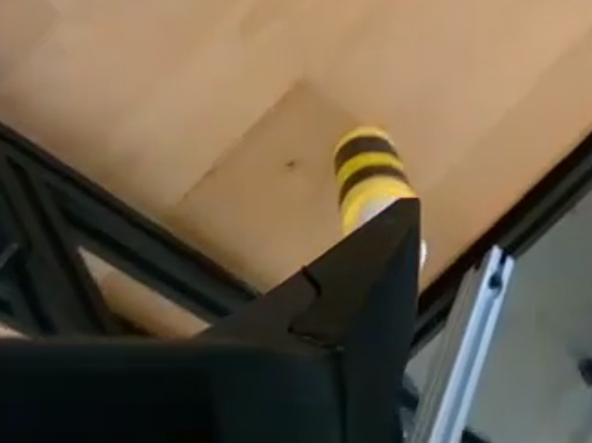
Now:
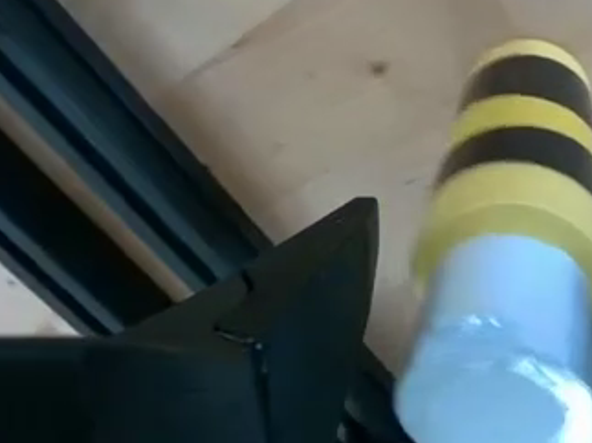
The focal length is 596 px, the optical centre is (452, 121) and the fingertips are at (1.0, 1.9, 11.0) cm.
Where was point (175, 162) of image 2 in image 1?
[182, 252]
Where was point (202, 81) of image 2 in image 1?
[190, 200]
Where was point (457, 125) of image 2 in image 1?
[338, 180]
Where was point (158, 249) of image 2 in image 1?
[188, 306]
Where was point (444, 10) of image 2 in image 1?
[318, 126]
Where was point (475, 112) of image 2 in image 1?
[343, 169]
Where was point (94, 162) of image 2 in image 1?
[139, 264]
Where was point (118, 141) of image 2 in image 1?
[149, 248]
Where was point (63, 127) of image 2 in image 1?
[118, 249]
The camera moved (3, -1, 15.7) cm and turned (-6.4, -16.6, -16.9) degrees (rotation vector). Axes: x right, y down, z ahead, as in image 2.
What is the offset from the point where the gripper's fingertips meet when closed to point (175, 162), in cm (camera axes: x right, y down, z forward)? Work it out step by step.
Match in image 1: (182, 252)
Lens distortion: small
Without the rotation = (182, 252) rotated by (6.4, 16.6, 16.9) degrees = (357, 124)
Shift in x = 357 − 175 = 182 px
Pixels from centre = 357 − 452 = -95 px
Depth = (focal length × move right − pixels from centre × move ahead) / shift = (596 × 3 − (-95) × 15.7) / 182 = (1788 − (-1491.5)) / 182 = 3279.5 / 182 = 18.0 cm
Right of the camera = (x − centre x) × depth / focal length = (175 − 452) × 18.0 / 596 = -8.4 cm
Down from the camera = (y − centre y) × depth / focal length = (162 − 121) × 18.0 / 596 = 1.2 cm
From the fingertips = (right, down, depth) − fingertips = (-8.4, 1.2, 18.0) − (1.0, 1.9, 11.0) = (-9.4, -0.7, 7.0) cm
Would closing now pinch that exact spot? no
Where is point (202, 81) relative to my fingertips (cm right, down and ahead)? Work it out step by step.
Match in image 1: (190, 200)
Lens distortion: small
Without the rotation = (190, 200) rotated by (6.4, 16.6, 16.9) degrees = (375, 81)
Shift in x = 375 − 202 = 173 px
Pixels from centre = 375 − 452 = -77 px
Depth = (focal length × move right − pixels from centre × move ahead) / shift = (596 × 3 − (-77) × 15.7) / 173 = (1788 − (-1208.9)) / 173 = 2996.9 / 173 = 17.3 cm
Right of the camera = (x − centre x) × depth / focal length = (202 − 452) × 17.3 / 596 = -7.3 cm
Down from the camera = (y − centre y) × depth / focal length = (81 − 121) × 17.3 / 596 = -1.2 cm
From the fingertips = (right, down, depth) − fingertips = (-7.3, -1.2, 17.3) − (1.0, 1.9, 11.0) = (-8.3, -3.1, 6.3) cm
Would closing now pinch that exact spot? no
